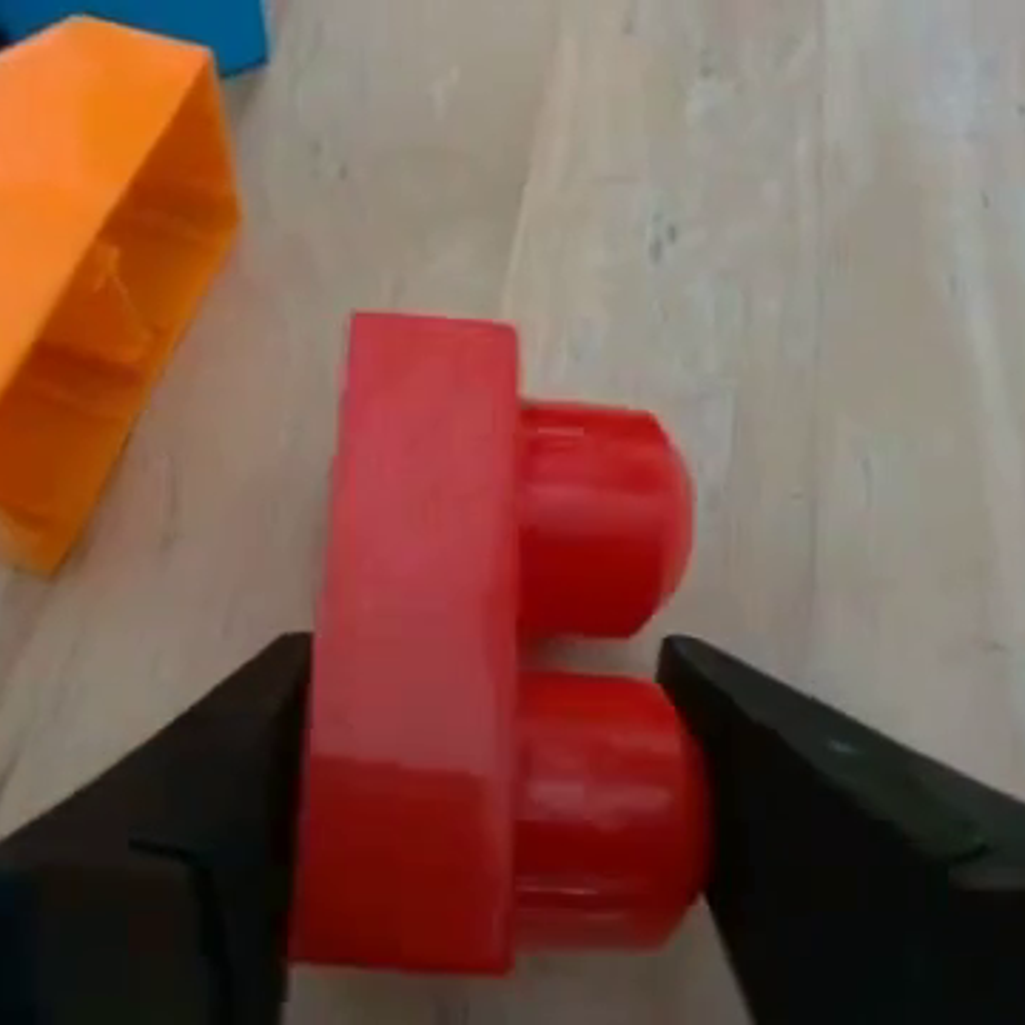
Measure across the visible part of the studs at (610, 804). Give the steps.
True size ~ 2.6 cm
Edge pixels: (610, 676), (610, 949)
Size in the image = 949 - 676 = 273 px
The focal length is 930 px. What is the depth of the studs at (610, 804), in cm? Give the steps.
Depth = focal length * true size / size in the image = 930 * 2.6 / 273 = 8.9 cm
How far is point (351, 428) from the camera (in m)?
0.092
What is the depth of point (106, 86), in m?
0.106
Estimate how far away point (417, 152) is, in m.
0.141
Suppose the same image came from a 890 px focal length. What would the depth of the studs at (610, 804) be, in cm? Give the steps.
Depth = focal length * true size / size in the image = 890 * 2.6 / 273 = 8.5 cm
